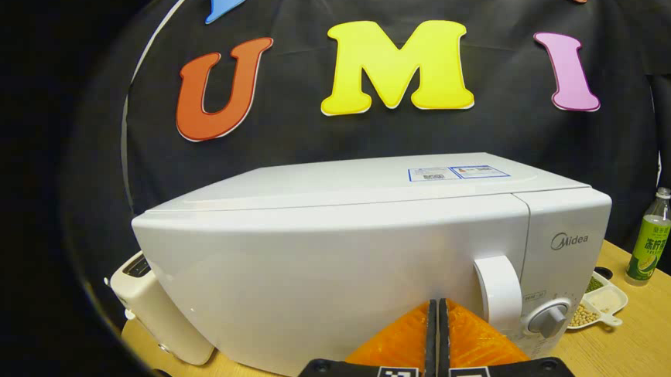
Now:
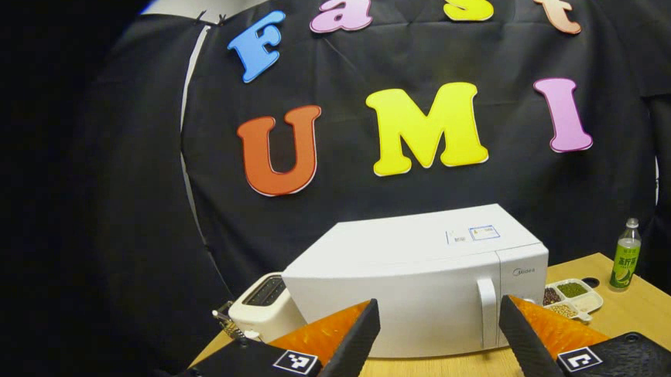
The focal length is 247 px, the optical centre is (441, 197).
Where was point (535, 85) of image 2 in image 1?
[536, 36]
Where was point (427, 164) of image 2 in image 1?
[393, 103]
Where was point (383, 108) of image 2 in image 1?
[346, 38]
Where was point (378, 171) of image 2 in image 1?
[326, 110]
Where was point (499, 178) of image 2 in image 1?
[488, 131]
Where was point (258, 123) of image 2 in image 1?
[202, 61]
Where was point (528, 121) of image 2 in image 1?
[526, 71]
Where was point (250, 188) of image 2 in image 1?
[177, 133]
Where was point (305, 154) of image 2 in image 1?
[242, 89]
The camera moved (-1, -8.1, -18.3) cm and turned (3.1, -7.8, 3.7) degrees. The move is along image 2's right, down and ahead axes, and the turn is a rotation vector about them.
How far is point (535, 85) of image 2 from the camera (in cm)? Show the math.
In image 1: (536, 36)
Lens distortion: too large to triangulate
Depth ≈ 68.2 cm
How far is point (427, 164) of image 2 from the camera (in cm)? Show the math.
In image 1: (393, 103)
Lens distortion: too large to triangulate
Depth ≈ 71.1 cm
